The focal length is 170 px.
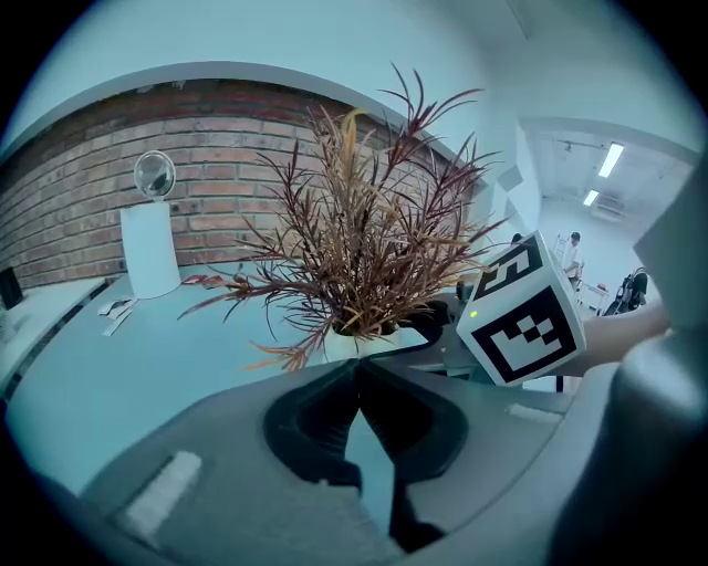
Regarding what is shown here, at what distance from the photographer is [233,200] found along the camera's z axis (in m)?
0.47

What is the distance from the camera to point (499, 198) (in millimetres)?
1096

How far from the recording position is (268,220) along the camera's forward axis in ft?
1.81

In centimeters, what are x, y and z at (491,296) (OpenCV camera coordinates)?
(8.8, 1.1, 9.0)

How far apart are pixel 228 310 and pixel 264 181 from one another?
465mm

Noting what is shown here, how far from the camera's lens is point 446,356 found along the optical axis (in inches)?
4.65

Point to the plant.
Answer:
(365, 243)

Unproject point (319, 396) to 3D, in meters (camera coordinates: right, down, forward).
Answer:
(-0.016, 0.052, 0.064)

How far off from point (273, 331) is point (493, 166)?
1.74m

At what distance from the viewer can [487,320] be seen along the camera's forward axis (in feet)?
0.27

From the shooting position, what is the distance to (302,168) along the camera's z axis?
53.9 centimetres

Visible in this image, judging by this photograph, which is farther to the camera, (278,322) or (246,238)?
(246,238)

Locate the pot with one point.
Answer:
(354, 342)

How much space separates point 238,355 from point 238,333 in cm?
4.9

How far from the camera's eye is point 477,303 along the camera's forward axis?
97mm

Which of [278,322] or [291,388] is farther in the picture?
[278,322]

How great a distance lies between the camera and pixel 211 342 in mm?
196

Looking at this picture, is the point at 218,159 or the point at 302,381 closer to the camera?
the point at 302,381

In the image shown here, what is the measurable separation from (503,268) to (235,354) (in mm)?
311
